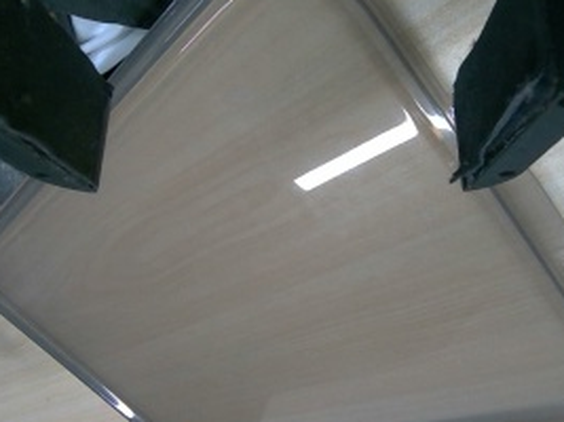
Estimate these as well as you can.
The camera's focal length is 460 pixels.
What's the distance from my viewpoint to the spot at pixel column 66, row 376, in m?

0.376

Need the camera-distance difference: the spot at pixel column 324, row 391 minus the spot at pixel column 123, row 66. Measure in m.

0.073

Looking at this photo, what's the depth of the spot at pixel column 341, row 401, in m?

0.251

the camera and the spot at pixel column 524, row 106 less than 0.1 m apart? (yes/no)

Yes.

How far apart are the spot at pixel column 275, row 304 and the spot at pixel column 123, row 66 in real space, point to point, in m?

0.125

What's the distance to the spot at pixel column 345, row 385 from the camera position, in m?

0.240

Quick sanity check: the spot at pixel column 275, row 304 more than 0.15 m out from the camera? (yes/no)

Yes.

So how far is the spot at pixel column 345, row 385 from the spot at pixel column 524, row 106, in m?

0.205

